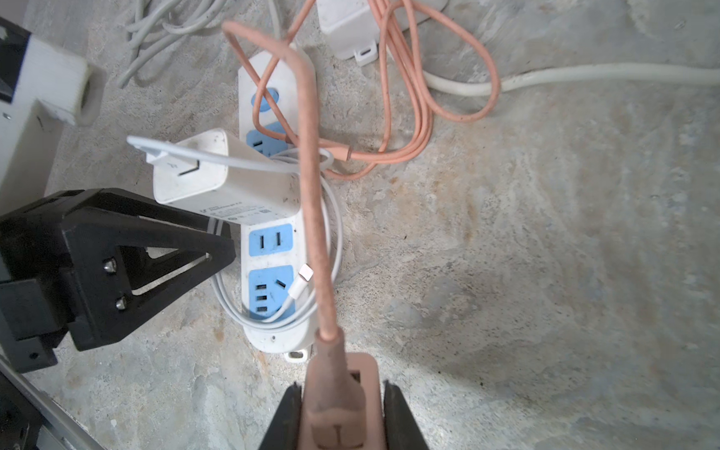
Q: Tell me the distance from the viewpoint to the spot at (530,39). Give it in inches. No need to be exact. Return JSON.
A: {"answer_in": 7}
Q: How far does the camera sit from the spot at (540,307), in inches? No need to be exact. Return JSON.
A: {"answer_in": 6}
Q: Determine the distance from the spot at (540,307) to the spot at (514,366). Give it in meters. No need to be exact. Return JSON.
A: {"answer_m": 0.03}
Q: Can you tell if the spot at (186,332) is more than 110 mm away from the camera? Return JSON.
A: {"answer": true}
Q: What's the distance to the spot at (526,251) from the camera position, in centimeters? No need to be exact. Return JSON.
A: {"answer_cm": 15}
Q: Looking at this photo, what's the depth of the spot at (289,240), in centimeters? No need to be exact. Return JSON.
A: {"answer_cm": 17}
